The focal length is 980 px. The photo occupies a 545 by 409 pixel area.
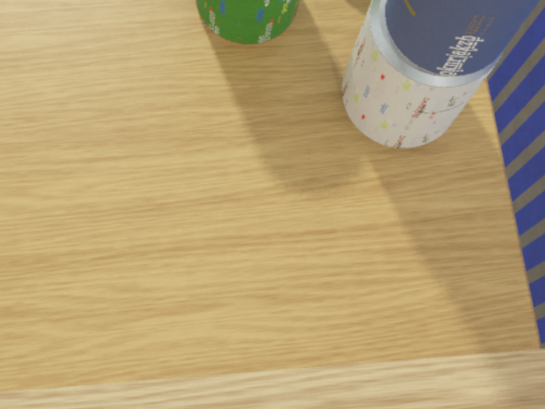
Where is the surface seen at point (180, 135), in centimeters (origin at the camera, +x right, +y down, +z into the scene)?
(-5.6, -4.2, 59.3)

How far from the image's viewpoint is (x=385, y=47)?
1.640 ft

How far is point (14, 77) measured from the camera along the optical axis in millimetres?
595

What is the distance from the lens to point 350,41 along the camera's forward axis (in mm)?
618

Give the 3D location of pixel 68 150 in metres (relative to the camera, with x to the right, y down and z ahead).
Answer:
(-0.122, -0.032, 0.585)

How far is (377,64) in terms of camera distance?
0.514 m

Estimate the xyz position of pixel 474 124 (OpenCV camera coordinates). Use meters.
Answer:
(0.126, -0.050, 0.610)

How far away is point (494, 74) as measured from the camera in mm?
1342

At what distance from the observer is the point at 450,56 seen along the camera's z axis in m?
0.470

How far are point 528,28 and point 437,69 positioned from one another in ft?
2.527

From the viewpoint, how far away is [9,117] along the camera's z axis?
0.588 m

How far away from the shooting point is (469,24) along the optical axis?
43.5 cm

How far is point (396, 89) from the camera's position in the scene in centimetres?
51.9
